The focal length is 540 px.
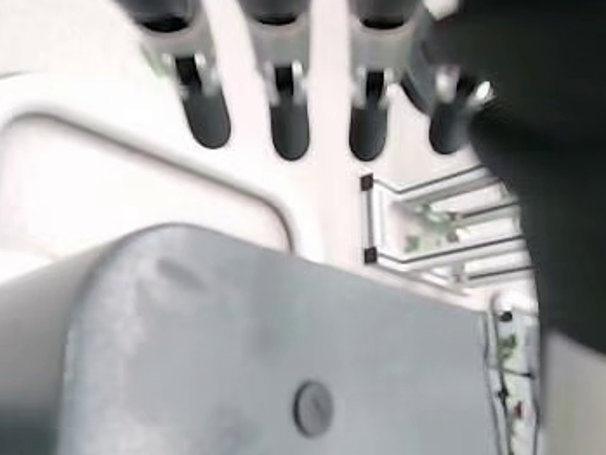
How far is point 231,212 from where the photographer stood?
32.63 inches

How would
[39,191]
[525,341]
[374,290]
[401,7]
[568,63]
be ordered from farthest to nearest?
[39,191], [525,341], [374,290], [401,7], [568,63]

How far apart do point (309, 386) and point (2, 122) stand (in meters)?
0.516

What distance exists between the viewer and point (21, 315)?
0.615 ft

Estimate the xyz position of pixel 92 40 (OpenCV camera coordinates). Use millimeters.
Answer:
(-255, -222, 749)

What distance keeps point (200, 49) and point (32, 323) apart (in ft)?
0.356

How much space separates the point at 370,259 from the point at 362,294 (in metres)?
0.809

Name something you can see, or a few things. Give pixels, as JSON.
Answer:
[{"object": "dark grey cabinet", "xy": [191, 447]}]

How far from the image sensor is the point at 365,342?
0.830 ft

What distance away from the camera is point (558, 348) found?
0.106 metres

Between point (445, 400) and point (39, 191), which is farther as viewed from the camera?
point (39, 191)

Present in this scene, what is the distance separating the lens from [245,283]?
0.681 feet

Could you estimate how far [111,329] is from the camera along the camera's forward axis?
165mm

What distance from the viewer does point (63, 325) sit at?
161mm

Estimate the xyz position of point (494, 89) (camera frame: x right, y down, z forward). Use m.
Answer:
(0.032, -0.023, 0.094)

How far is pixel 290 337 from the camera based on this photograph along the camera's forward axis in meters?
0.217

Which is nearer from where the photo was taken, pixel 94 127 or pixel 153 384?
pixel 153 384
